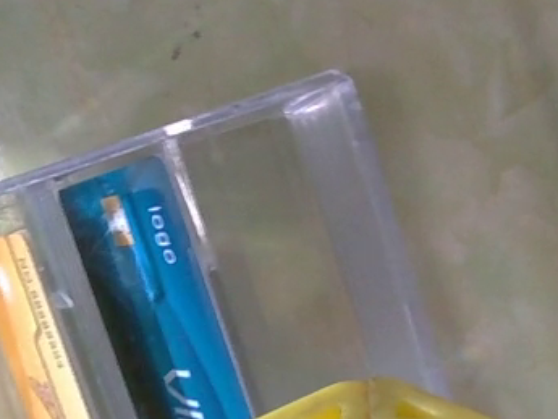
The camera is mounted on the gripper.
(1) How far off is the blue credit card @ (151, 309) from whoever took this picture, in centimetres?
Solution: Depth: 13.4 centimetres.
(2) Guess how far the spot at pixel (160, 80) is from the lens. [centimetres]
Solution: Roughly 17.1 centimetres from the viewpoint.
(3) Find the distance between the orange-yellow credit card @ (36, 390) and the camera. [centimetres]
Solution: That's 15.2 centimetres.
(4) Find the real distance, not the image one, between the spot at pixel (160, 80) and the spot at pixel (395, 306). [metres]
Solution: They're about 0.088 metres apart.
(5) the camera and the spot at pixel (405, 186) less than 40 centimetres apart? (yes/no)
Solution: yes
